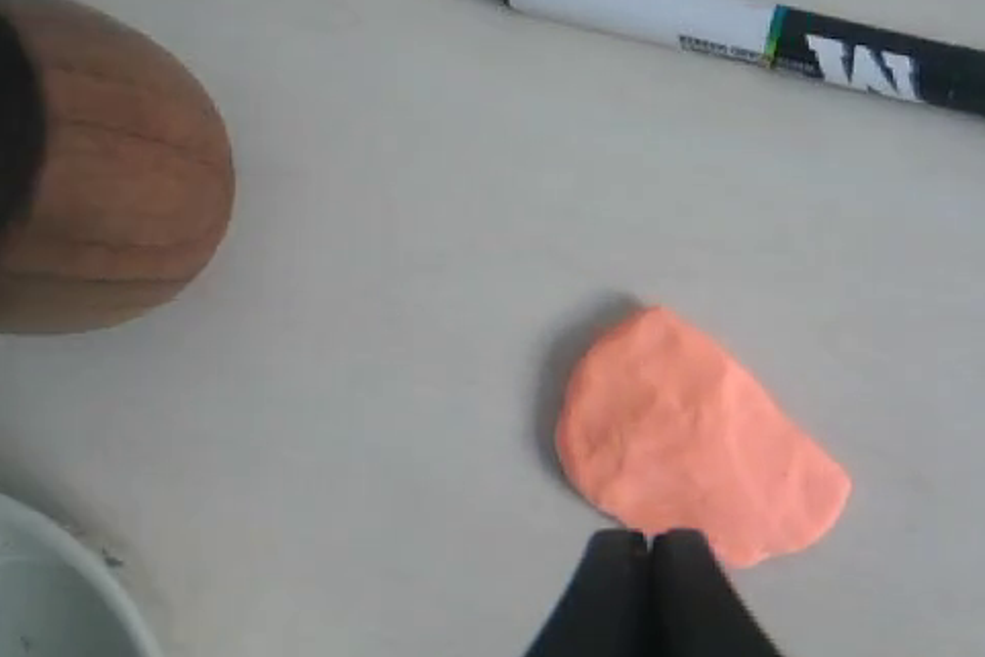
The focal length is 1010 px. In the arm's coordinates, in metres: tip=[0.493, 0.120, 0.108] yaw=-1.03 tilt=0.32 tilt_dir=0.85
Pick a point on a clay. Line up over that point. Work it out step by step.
Clay: at (672, 441)
Where the gripper would land: (687, 442)
Error right in the picture ≈ -0.004 m
Error up in the picture ≈ 0.000 m
Picture right, in the arm's axes = (cos(yaw), sin(yaw)) = (cos(-1.03), sin(-1.03)) = (0.515, -0.857)
Picture up, in the arm's axes = (-sin(yaw), cos(yaw)) = (0.857, 0.515)
Move = error right × picture right + error up × picture up = -0.004 × (0.515, -0.857) + 0.000 × (0.857, 0.515) = (-0.002, 0.003) m
New position = tip + move = (0.493, 0.120) + (-0.002, 0.003) = (0.491, 0.123) m
Distance to move = √((-0.002)² + 0.003²) = 0.004 m
Lined up before the move (within 0.02 m)? 0.004 < 0.02, so yes
